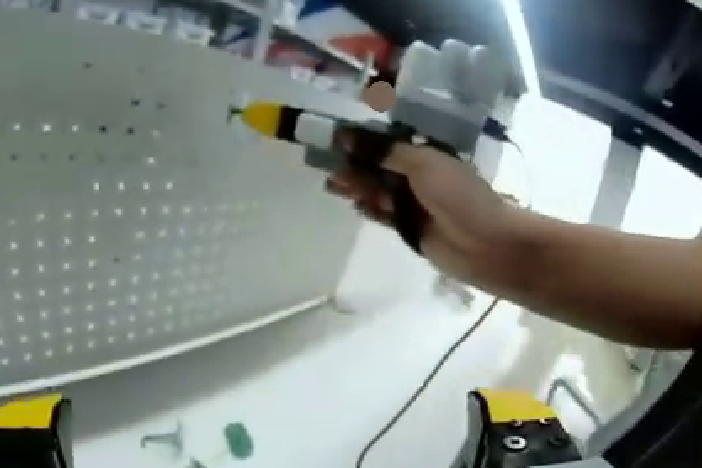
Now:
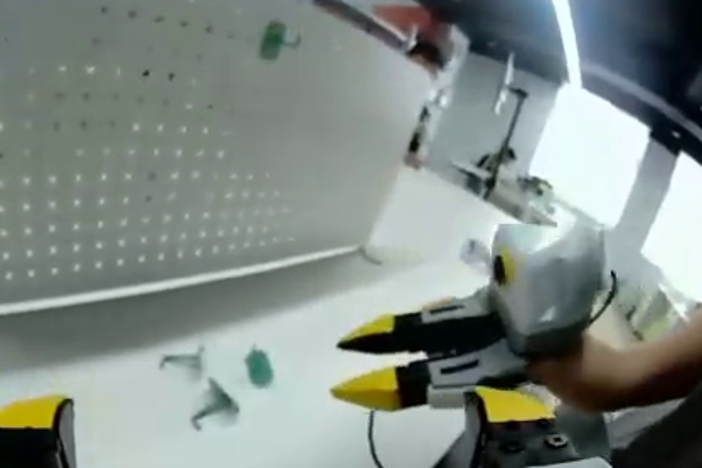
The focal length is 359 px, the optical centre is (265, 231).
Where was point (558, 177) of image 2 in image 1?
[523, 189]
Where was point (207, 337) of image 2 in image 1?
[185, 413]
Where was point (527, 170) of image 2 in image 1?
[492, 188]
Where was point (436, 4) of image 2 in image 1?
[391, 29]
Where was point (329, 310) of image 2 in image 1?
[304, 369]
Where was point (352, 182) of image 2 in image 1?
[318, 235]
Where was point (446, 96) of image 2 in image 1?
hidden
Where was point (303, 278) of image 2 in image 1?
[275, 337]
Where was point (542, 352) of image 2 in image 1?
moved
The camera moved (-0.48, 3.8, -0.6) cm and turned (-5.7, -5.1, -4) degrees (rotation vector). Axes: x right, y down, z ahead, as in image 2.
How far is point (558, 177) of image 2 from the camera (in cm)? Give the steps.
In image 1: (523, 189)
Lens distortion: too large to triangulate
Estimated depth ≈ 366.5 cm
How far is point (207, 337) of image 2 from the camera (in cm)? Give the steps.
In image 1: (185, 413)
Lens distortion: too large to triangulate
Estimated depth ≈ 38.7 cm
